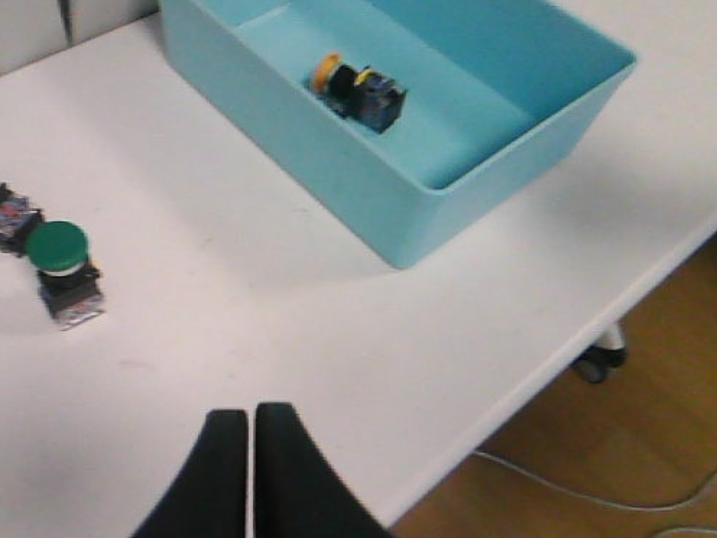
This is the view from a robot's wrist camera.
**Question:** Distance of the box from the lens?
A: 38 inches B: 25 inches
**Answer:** B: 25 inches

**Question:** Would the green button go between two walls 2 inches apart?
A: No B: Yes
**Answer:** B: Yes

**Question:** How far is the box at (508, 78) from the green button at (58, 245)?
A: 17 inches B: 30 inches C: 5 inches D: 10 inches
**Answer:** A: 17 inches

